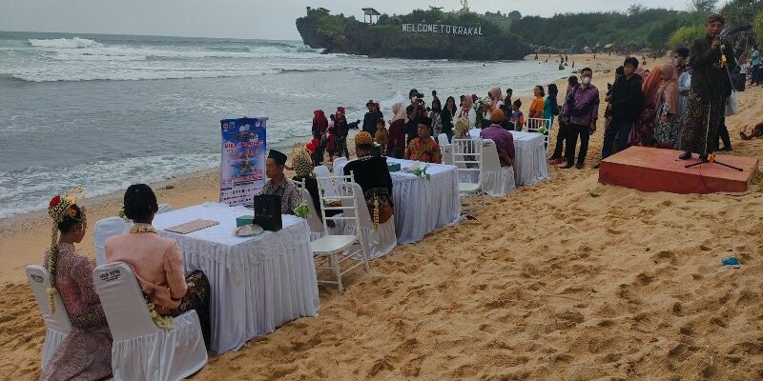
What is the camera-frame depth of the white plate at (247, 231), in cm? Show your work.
Edge pixels: (235, 232), (262, 229)
Real size across the view: about 20.9 cm
Apparent size = sqrt((262 - 235)^2 + (232 - 229)^2) = 27 px
Focal length: about 550 px
Distance = focal length * real size / apparent size = 550 * 20.9 / 27 = 425.7 cm
